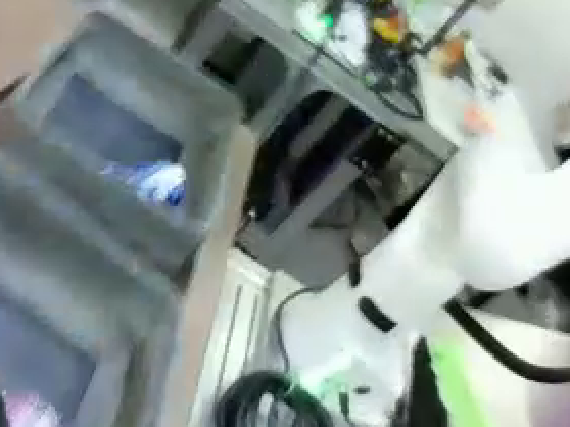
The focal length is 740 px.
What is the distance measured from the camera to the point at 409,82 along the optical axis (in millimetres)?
2070

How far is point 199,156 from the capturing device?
2.910 feet

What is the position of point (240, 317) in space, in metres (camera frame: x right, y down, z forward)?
(-0.059, 0.140, 0.990)

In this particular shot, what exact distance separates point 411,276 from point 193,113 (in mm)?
332

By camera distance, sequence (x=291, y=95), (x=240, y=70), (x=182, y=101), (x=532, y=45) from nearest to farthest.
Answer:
(x=182, y=101) < (x=291, y=95) < (x=240, y=70) < (x=532, y=45)

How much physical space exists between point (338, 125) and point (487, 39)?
55.82 inches

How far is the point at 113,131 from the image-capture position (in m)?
0.821

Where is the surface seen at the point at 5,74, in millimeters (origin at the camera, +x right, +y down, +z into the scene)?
(-306, -154, 765)

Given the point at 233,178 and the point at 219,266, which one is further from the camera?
the point at 233,178

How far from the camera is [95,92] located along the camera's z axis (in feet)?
2.759

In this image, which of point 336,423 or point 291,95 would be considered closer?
point 336,423

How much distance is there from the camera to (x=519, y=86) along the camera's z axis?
3429 mm

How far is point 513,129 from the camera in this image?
2.453 m

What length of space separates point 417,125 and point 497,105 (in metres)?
0.697

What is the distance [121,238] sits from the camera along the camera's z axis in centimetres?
67.2

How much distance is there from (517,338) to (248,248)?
121.2cm

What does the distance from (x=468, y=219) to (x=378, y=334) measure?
0.213m

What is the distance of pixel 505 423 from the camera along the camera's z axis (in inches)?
41.73

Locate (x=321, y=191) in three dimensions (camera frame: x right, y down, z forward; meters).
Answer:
(0.107, -0.064, 2.135)

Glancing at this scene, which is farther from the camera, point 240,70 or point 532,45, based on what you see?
point 532,45

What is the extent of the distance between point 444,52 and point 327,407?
1.526m

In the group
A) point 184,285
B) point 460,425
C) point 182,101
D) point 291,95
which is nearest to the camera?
point 460,425

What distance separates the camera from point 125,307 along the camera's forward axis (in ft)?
1.988
